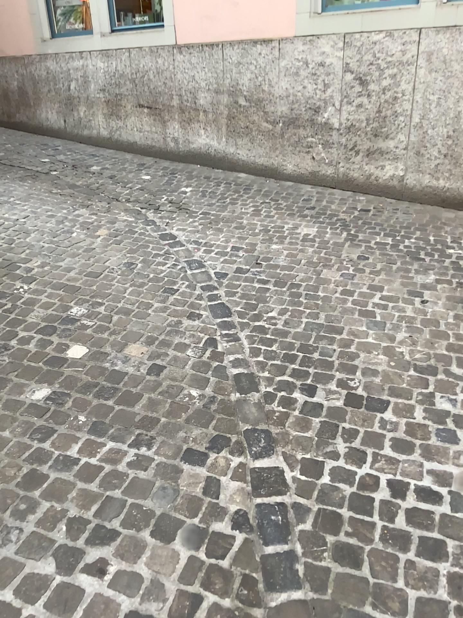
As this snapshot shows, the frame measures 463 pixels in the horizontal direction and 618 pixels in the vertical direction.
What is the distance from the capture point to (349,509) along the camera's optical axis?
168 cm

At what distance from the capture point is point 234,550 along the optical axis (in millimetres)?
1566

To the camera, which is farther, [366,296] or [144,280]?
[144,280]

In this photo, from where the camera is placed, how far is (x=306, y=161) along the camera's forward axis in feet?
16.0

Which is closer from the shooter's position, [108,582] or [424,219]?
[108,582]

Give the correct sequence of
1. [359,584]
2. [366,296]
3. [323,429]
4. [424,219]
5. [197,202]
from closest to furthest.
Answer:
[359,584] < [323,429] < [366,296] < [424,219] < [197,202]

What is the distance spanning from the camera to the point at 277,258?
3.48 m

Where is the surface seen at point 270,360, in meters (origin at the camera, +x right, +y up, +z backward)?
(0.19, -0.27, -2.45)

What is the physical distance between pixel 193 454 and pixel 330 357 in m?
0.86

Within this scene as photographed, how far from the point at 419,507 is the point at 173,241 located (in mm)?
2566

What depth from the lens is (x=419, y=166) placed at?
14.1 ft

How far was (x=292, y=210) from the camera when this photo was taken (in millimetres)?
4336

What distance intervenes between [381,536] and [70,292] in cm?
217

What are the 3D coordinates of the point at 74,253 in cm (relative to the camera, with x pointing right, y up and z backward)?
(-107, 33, -351)

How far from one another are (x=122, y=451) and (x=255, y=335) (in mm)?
968

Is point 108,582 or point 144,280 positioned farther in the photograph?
point 144,280

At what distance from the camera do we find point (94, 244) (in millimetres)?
3662

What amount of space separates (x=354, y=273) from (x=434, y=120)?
176 cm

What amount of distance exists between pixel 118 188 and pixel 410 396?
3.57 metres

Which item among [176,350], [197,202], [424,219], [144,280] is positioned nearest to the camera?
[176,350]

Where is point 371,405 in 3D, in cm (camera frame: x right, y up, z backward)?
(59, -43, -213)

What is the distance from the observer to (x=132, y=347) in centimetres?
254

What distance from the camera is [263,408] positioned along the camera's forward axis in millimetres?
2152
